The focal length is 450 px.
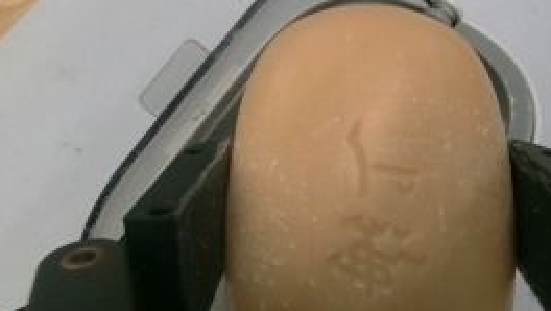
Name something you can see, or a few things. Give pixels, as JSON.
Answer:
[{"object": "clear plastic soap dish", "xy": [199, 97]}]

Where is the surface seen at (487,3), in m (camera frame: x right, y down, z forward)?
(0.084, -0.060, 0.172)

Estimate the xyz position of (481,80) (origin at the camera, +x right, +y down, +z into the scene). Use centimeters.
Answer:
(4.5, -1.6, 9.5)

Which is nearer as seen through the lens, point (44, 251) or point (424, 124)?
point (424, 124)

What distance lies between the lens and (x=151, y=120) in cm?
18.2

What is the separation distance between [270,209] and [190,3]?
5.15 inches

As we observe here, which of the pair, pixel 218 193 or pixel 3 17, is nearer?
pixel 218 193

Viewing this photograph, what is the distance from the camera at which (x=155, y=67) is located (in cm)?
18.6

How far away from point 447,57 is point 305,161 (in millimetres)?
39

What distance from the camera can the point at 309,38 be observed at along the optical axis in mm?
96

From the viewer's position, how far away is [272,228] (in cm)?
8.3

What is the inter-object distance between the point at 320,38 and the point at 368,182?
34mm

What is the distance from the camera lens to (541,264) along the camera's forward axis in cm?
8.1

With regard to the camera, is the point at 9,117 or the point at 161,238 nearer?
the point at 161,238

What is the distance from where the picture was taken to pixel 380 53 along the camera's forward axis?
3.55 inches

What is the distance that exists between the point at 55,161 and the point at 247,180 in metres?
0.12

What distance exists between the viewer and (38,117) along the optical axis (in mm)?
189

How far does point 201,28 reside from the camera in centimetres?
18.7
